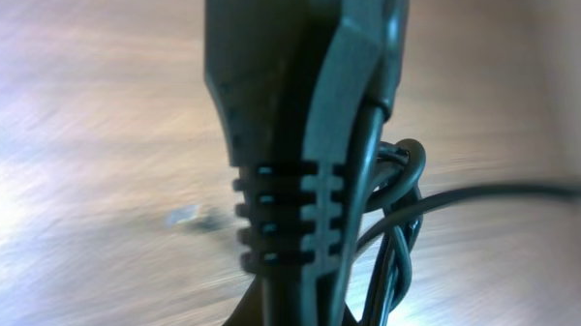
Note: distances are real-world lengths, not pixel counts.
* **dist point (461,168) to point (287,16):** 20in
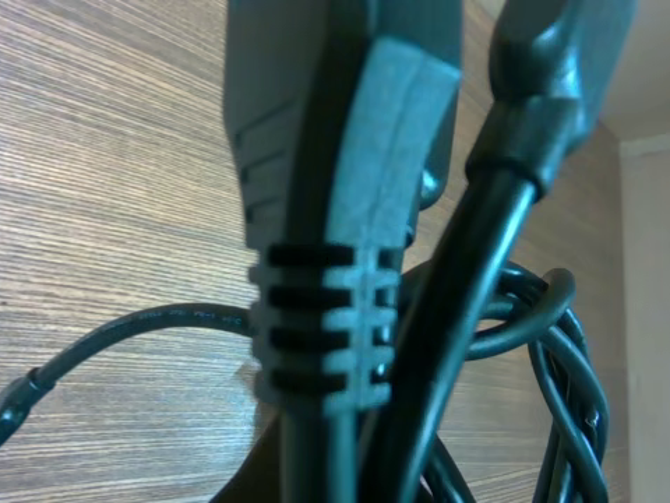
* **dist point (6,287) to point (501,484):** 18in
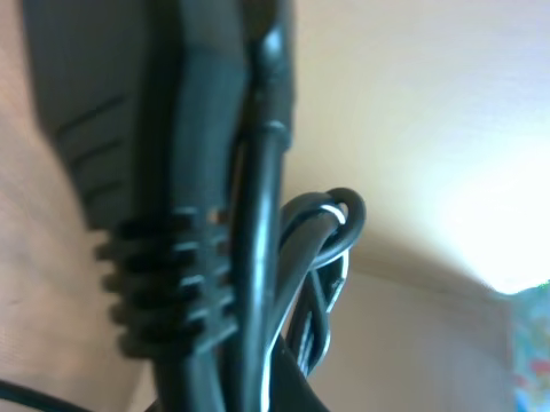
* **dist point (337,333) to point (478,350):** 12in
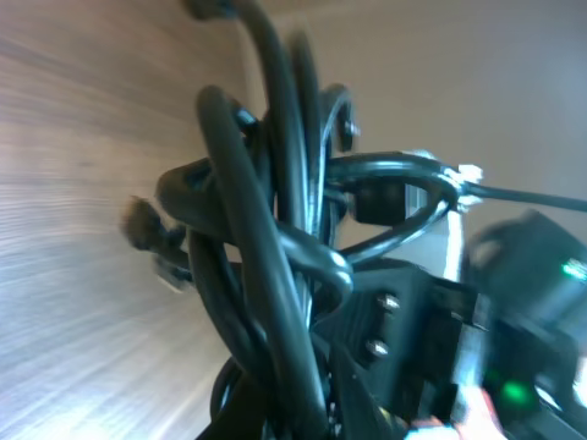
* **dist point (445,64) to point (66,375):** 31in
